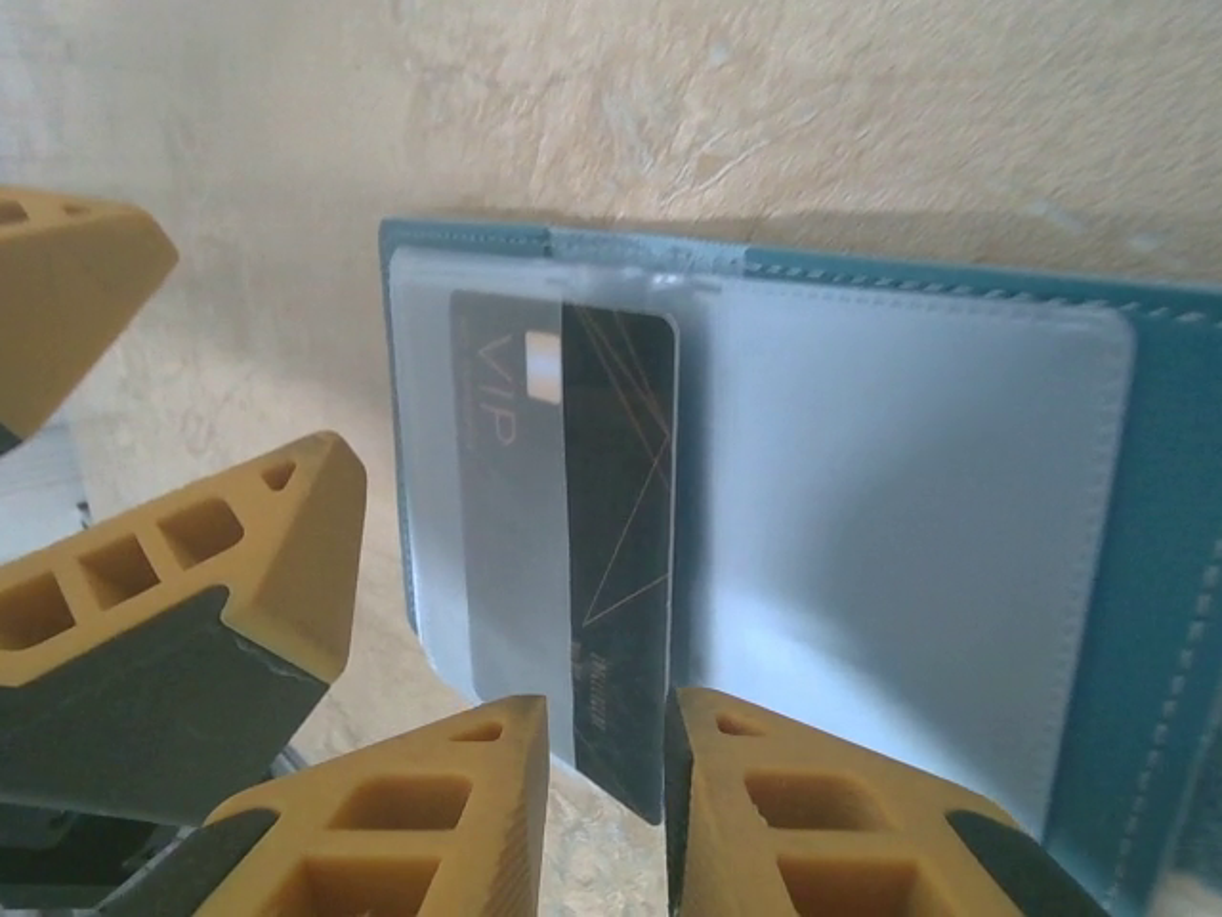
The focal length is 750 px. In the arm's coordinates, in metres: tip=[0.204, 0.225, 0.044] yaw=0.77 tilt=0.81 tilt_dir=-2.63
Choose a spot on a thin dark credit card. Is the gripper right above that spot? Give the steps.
Thin dark credit card: pixel (621, 354)
Where the gripper would land: (749, 640)
Gap right in the image ≈ -0.020 m
Gap up in the image ≈ 0.042 m
Image right, in the arm's axes = (cos(yaw), sin(yaw)) = (cos(0.77), sin(0.77)) = (0.718, 0.696)
Image up, in the arm's axes = (-sin(yaw), cos(yaw)) = (-0.696, 0.718)
Move = gap right · image right + gap up · image up = -0.020 · (0.718, 0.696) + 0.042 · (-0.696, 0.718) = (-0.044, 0.016) m
Goal = tip + move = (0.204, 0.225) + (-0.044, 0.016) = (0.160, 0.241) m
Length of the move = √((-0.044)² + 0.016²) = 0.047 m
Lined up (within 0.02 m)? 0.047 ≥ 0.02, so no
